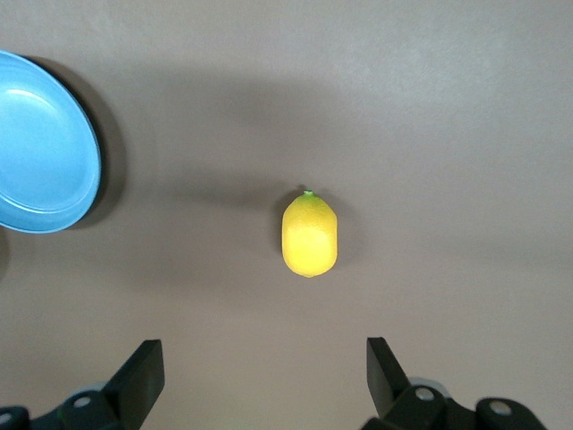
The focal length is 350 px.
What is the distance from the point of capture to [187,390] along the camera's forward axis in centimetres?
50.3

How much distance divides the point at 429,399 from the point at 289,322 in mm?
350

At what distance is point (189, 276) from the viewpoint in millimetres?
432

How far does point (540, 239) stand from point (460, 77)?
19.3 cm

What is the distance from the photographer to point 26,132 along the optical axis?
1.242ft

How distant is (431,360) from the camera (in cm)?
43.5

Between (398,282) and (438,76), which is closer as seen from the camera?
(438,76)

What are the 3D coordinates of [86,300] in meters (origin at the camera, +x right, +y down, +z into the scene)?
(-0.274, 0.114, 0.465)

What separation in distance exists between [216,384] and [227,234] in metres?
0.24

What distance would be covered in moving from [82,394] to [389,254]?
1.105ft

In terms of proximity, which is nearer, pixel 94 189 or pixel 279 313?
pixel 94 189

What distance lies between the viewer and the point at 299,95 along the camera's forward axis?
34.3 cm

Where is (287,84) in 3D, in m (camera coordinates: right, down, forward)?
(-0.001, -0.130, 0.340)

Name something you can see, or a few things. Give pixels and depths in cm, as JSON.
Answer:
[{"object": "blue plate", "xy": [40, 147], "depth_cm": 38.3}]

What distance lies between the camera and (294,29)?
1.056 ft

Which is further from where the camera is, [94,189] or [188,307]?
[188,307]

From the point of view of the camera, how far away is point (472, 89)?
0.32 meters

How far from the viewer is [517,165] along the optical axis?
13.45 inches
